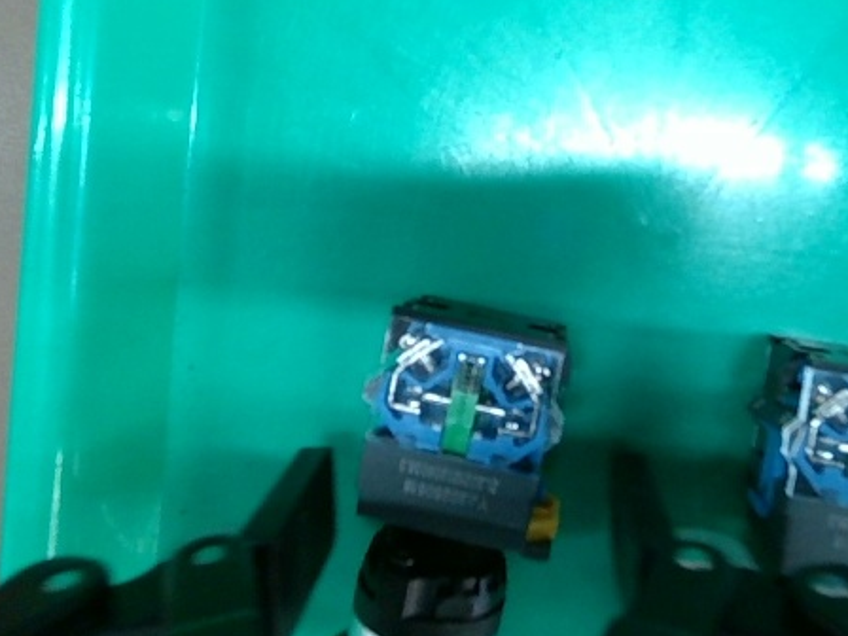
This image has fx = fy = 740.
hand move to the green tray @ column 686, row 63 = 4.5 cm right; 9.4 cm up; 0.3 cm forward
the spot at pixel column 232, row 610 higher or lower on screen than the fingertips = lower
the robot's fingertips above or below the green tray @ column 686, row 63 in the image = below
